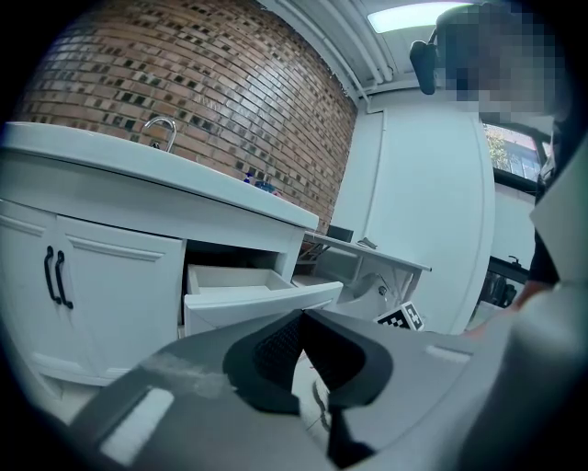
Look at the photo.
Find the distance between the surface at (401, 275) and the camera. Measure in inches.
Looks like 29.6 inches.
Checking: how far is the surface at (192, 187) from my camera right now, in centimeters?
It's roughly 20.4 centimeters from the lens.
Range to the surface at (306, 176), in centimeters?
102.8 centimeters from the camera.
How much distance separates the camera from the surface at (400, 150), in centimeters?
Approximately 98.5 centimeters.
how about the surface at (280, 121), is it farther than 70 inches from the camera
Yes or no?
No.
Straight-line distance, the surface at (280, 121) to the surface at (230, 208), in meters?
Close to 0.843 meters.
